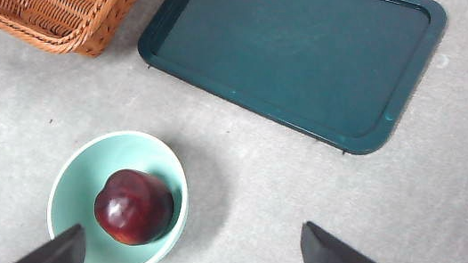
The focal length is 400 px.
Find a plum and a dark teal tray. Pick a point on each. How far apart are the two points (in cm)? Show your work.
Plum: pixel (133, 206), depth ≈ 31.1 cm
Dark teal tray: pixel (294, 43), depth ≈ 38.9 cm
Gap in the image plane ≈ 20.4 cm
Depth gap = 38.9 - 31.1 = 7.8 cm
Total distance = √(gap in the image plane² + depth gap²) = √(20.4² + 7.8²) = 21.8 cm
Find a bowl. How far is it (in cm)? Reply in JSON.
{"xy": [70, 193], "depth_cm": 34.3}
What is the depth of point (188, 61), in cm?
41.4
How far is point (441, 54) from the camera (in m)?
0.35
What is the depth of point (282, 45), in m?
0.39
